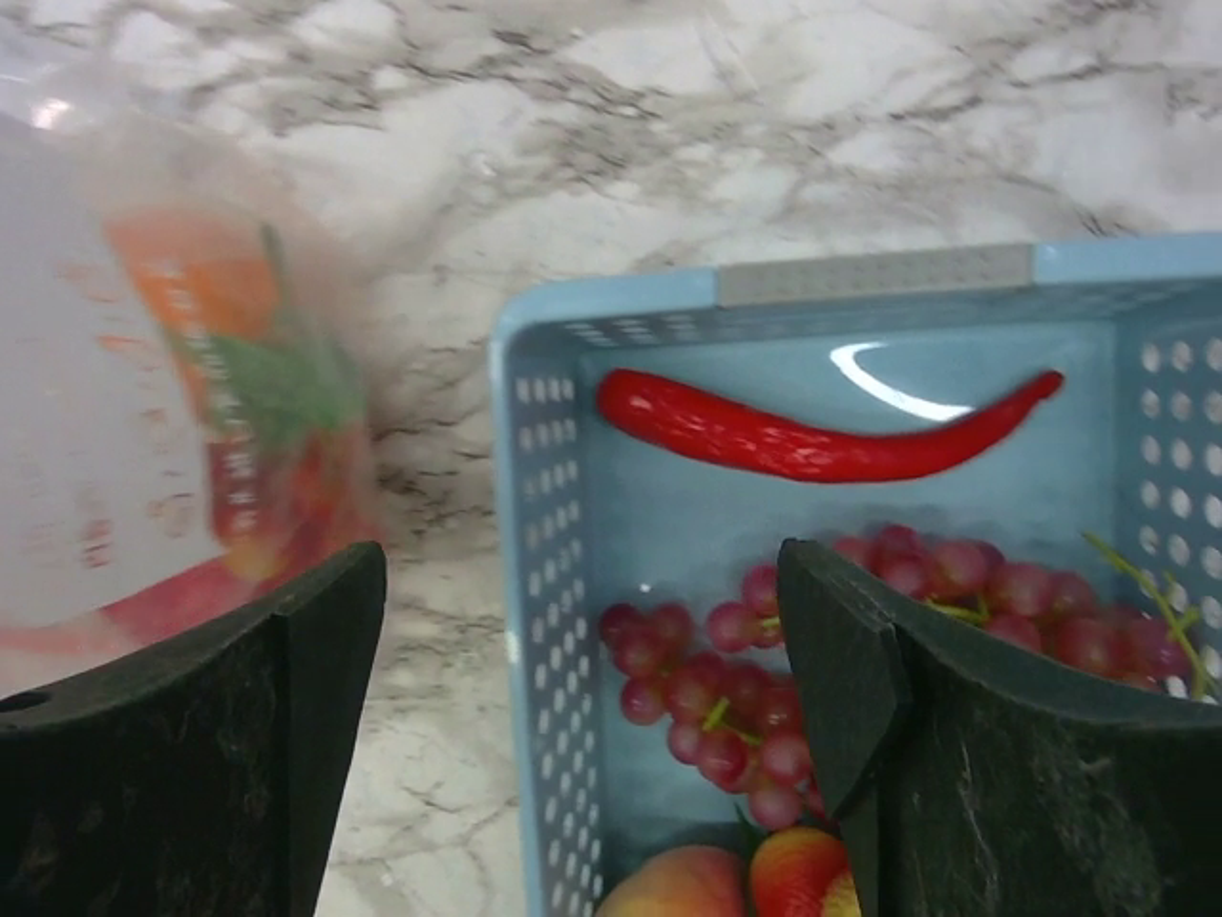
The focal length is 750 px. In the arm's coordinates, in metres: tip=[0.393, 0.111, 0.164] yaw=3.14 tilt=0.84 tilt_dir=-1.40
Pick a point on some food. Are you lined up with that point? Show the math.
Food: pixel (684, 879)
Where the gripper would land, going straight down: (659, 487)
Error right in the image ≈ 0.013 m
Error up in the image ≈ -0.134 m
Image right, in the arm's axes = (cos(yaw), sin(yaw)) = (cos(3.14), sin(3.14)) = (-1.000, 0.002)
Image up, in the arm's axes = (-sin(yaw), cos(yaw)) = (-0.002, -1.000)
Move = error right × image right + error up × image up = 0.013 × (-1.000, 0.002) + (-0.134) × (-0.002, -1.000) = (-0.013, 0.134) m
New position = tip + move = (0.393, 0.111) + (-0.013, 0.134) = (0.380, 0.245) m
Distance to move = √((-0.013)² + 0.134²) = 0.135 m
Lined up (within 0.02 m)? 0.135 ≥ 0.02, so no
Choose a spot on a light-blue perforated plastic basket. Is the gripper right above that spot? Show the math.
Light-blue perforated plastic basket: pixel (604, 514)
Where the gripper would land, going straight down: (659, 487)
Error right in the image ≈ -0.021 m
Error up in the image ≈ -0.011 m
Image right, in the arm's axes = (cos(yaw), sin(yaw)) = (cos(3.14), sin(3.14)) = (-1.000, 0.002)
Image up, in the arm's axes = (-sin(yaw), cos(yaw)) = (-0.002, -1.000)
Move = error right × image right + error up × image up = -0.021 × (-1.000, 0.002) + (-0.011) × (-0.002, -1.000) = (0.021, 0.011) m
New position = tip + move = (0.393, 0.111) + (0.021, 0.011) = (0.414, 0.122) m
Distance to move = √(0.021² + 0.011²) = 0.024 m
Lined up (within 0.02 m)? 0.024 ≥ 0.02, so no
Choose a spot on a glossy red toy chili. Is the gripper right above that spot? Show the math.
Glossy red toy chili: pixel (673, 415)
Where the gripper would land, going straight down: (659, 487)
Error right in the image ≈ 0.008 m
Error up in the image ≈ 0.027 m
Image right, in the arm's axes = (cos(yaw), sin(yaw)) = (cos(3.14), sin(3.14)) = (-1.000, 0.002)
Image up, in the arm's axes = (-sin(yaw), cos(yaw)) = (-0.002, -1.000)
Move = error right × image right + error up × image up = 0.008 × (-1.000, 0.002) + 0.027 × (-0.002, -1.000) = (-0.008, -0.027) m
New position = tip + move = (0.393, 0.111) + (-0.008, -0.027) = (0.385, 0.084) m
Distance to move = √((-0.008)² + (-0.027)²) = 0.028 m
Lined up (within 0.02 m)? 0.028 ≥ 0.02, so no
